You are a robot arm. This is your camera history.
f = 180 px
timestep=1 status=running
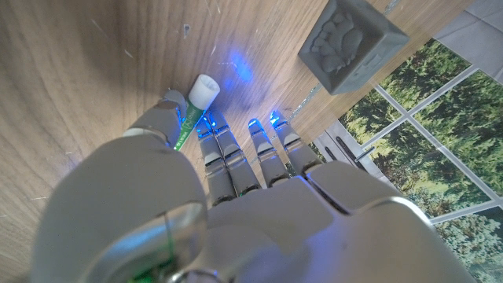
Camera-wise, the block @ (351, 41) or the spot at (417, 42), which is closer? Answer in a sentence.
Of the two, the block @ (351, 41) and the spot at (417, 42), the one nearest the camera is the block @ (351, 41).
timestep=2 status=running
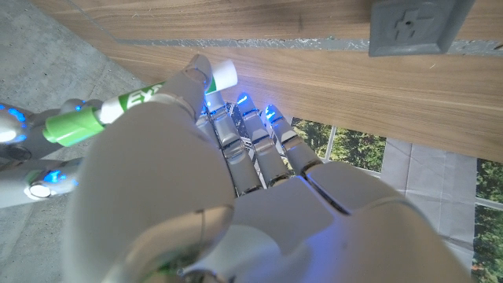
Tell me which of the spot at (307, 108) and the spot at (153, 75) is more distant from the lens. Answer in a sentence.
In this photo, of the spot at (307, 108) and the spot at (153, 75), the more distant one is the spot at (153, 75).
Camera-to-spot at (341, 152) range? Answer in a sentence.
Relative to the camera, the spot at (341, 152) sits at a depth of 0.439 meters.
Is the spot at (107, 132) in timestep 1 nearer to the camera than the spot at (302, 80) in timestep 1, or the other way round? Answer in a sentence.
In the comparison between the spot at (302, 80) in timestep 1 and the spot at (107, 132) in timestep 1, the closer to the camera is the spot at (107, 132) in timestep 1.
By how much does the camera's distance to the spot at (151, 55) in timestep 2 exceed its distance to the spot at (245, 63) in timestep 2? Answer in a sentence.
Relative to the camera, the spot at (151, 55) in timestep 2 is deeper than the spot at (245, 63) in timestep 2 by 0.143 meters.
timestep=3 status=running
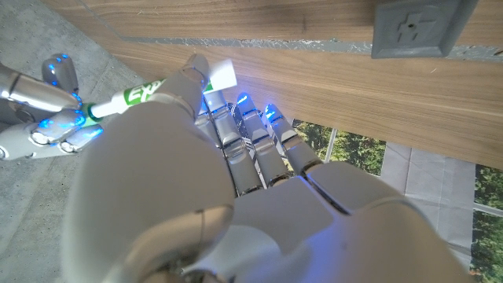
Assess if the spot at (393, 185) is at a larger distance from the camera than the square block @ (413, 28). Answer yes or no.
yes
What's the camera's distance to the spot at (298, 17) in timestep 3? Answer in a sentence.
The spot at (298, 17) in timestep 3 lies at roughly 0.226 meters from the camera.
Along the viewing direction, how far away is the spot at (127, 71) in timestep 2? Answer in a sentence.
The distance from the camera to the spot at (127, 71) in timestep 2 is 0.748 meters.
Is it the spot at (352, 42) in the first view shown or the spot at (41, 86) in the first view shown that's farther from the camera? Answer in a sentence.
Comparing how far the spot at (352, 42) in the first view shown and the spot at (41, 86) in the first view shown are from the camera, the farther is the spot at (352, 42) in the first view shown.
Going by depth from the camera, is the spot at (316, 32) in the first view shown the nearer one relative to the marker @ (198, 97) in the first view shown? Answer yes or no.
no
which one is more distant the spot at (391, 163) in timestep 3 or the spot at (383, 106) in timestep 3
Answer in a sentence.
Of the spot at (391, 163) in timestep 3 and the spot at (383, 106) in timestep 3, the one farther from the camera is the spot at (391, 163) in timestep 3.
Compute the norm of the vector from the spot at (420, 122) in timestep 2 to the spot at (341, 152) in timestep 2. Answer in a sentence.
The vector from the spot at (420, 122) in timestep 2 to the spot at (341, 152) in timestep 2 has a length of 0.156 meters.
